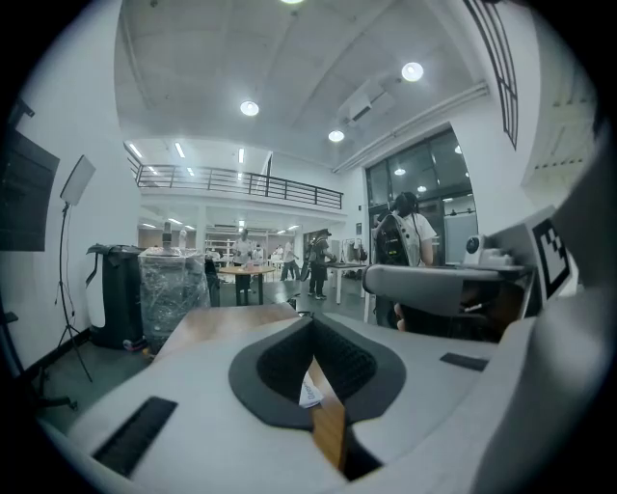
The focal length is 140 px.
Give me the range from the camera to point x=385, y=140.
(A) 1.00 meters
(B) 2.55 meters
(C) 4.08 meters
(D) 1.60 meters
(C)
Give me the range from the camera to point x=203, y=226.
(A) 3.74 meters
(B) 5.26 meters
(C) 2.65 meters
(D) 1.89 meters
(A)
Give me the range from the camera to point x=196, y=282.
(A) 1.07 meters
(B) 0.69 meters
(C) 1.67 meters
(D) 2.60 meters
(A)
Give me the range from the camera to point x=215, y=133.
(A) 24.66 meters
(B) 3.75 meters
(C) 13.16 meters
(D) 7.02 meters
(B)
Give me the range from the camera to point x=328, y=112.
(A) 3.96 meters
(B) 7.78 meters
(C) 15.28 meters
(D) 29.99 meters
(A)
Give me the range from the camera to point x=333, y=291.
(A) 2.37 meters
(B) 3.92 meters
(B)
